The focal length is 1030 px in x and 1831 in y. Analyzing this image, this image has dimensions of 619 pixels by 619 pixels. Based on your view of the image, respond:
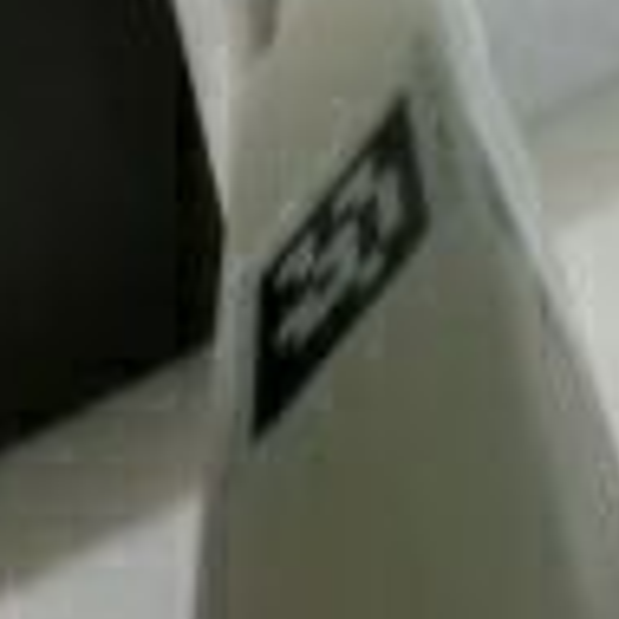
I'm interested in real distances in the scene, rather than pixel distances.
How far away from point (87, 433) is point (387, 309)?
0.115 m

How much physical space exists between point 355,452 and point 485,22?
0.108 meters

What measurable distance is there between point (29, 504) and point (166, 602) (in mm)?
27

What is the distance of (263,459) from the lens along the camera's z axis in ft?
0.270

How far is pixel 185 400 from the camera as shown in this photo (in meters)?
0.187

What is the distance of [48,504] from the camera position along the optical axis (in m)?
0.180

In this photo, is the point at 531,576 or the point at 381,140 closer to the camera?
the point at 531,576

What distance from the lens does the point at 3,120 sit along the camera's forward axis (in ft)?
0.597

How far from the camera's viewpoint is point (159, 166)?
0.184m

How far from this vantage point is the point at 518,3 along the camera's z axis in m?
0.176

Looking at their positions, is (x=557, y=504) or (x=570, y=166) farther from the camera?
(x=570, y=166)

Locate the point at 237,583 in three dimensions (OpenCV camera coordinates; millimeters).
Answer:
(-5, 11, 78)

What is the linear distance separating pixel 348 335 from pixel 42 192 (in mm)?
112

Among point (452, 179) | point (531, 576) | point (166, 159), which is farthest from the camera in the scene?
point (166, 159)

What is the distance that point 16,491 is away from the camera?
0.186 meters

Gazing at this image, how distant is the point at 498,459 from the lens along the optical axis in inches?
2.67

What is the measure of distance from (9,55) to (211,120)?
0.148ft

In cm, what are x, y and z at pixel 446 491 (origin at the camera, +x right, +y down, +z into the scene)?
(0.9, 0.7, 6.9)

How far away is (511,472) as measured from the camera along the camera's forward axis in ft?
0.218

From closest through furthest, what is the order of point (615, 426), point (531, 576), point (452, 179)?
1. point (531, 576)
2. point (452, 179)
3. point (615, 426)

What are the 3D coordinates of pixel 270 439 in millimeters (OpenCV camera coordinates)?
(-3, 6, 83)

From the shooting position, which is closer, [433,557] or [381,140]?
[433,557]

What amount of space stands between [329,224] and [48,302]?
108 millimetres
